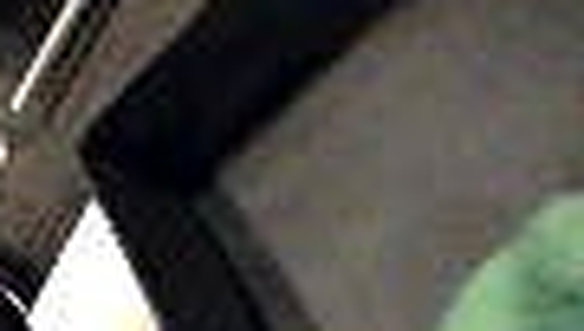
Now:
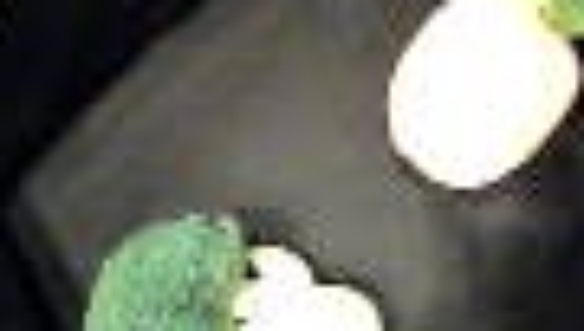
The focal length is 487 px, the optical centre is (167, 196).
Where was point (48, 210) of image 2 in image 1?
[247, 203]
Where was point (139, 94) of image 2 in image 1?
[346, 85]
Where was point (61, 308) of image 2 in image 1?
[267, 303]
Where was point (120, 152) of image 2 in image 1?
[327, 143]
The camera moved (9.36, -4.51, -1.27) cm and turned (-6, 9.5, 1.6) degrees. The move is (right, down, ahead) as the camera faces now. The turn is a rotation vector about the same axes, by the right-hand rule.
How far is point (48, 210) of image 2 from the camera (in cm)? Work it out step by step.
Same point in image 1: (247, 203)
Lens distortion: small
With the camera's turn undone = (247, 203) rotated by (6, -9.5, -1.6) degrees = (165, 151)
Parallax in x = 165 − 48 = 117 px
Pixels from centre = 165 − 167 = -2 px
Depth = (focal length × move right − pixels from centre × move ahead) / parallax = (487 × 9.36 − (-2) × (-1.27)) / 117 = (4558.32 − 2.54) / 117 = 4555.78 / 117 = 38.9 cm
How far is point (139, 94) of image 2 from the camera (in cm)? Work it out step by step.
Same point in image 1: (346, 85)
Lens distortion: too large to triangulate
Estimated depth ≈ 36.7 cm
